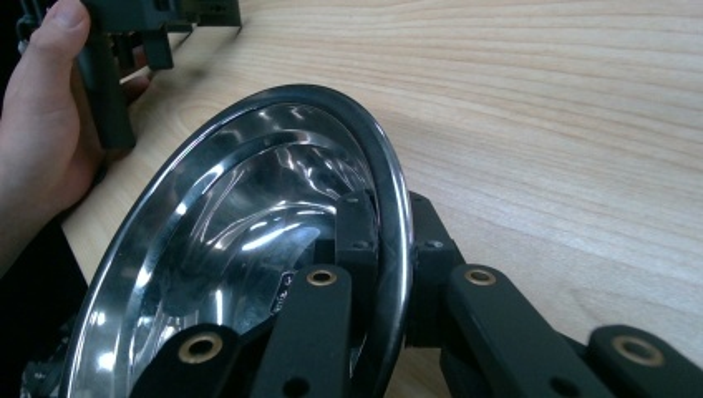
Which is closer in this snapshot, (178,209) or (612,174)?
(612,174)

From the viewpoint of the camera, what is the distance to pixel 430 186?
13.9 centimetres

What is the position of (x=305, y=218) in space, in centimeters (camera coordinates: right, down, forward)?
(-1.9, 0.8, 15.3)

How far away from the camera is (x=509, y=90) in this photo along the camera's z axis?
141 mm

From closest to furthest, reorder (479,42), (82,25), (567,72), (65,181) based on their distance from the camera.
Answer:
(567,72), (479,42), (82,25), (65,181)

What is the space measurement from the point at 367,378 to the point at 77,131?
10.62 inches

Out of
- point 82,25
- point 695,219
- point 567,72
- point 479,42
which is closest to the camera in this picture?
point 695,219

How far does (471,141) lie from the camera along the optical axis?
139 millimetres

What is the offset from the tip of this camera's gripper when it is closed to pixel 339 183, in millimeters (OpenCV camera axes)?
(-13, -12, 28)

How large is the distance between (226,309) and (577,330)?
0.419ft

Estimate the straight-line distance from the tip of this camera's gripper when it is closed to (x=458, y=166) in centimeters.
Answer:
4.4

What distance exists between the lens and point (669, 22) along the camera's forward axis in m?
0.123

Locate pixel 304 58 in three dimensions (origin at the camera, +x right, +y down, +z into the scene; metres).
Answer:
(-0.029, -0.088, 0.226)

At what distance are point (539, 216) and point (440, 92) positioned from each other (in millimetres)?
72

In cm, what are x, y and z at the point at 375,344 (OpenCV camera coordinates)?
(0.5, 2.9, 7.1)

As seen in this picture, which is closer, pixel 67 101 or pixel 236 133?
pixel 236 133

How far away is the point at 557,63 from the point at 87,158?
1.020 feet

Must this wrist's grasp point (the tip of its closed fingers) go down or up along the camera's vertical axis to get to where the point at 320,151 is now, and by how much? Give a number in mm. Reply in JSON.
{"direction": "up", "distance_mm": 26}

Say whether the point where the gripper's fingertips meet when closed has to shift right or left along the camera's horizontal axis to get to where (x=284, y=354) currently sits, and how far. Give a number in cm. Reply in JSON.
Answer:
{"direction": "left", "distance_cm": 1.9}

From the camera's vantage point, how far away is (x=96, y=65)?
243 mm

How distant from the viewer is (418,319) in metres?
0.079

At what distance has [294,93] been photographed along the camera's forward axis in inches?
5.51

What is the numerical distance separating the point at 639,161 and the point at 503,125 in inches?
1.73

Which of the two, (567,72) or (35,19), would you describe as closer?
(567,72)

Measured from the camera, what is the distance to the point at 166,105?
0.301 metres

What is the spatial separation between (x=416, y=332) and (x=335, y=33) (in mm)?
195

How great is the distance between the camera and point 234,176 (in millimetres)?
174
